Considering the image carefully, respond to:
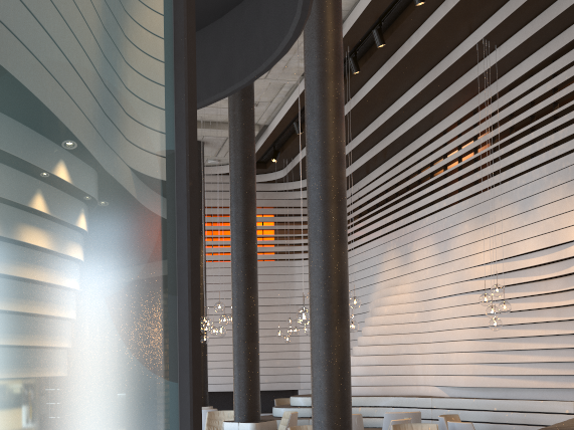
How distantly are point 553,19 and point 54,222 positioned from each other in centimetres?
1010

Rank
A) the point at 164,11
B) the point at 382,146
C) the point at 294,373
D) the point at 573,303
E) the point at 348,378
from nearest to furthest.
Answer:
the point at 164,11, the point at 348,378, the point at 573,303, the point at 382,146, the point at 294,373

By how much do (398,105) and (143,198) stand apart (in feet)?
44.5

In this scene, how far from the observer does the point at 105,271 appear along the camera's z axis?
4.06ft

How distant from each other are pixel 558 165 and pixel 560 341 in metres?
2.39

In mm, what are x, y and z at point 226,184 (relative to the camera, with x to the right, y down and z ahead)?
(-1396, -692, 21020)

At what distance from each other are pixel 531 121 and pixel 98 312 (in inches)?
438

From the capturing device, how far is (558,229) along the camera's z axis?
10754 millimetres

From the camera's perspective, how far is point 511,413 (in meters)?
12.4

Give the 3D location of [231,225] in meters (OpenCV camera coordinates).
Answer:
(-0.78, 0.16, 12.65)

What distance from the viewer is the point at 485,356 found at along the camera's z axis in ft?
42.3

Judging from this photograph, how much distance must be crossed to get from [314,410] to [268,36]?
5.65 meters

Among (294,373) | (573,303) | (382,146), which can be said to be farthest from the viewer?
(294,373)

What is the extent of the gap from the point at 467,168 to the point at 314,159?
5.62 m

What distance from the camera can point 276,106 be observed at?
16.4 meters

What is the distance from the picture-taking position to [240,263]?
12464 millimetres

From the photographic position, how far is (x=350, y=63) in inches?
522

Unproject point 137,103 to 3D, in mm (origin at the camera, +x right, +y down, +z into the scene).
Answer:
(-216, -159, 1330)

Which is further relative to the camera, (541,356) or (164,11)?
(541,356)

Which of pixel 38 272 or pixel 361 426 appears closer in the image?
pixel 38 272

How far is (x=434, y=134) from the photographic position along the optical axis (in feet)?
48.8

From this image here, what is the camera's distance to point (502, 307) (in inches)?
438

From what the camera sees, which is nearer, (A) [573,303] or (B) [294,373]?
(A) [573,303]
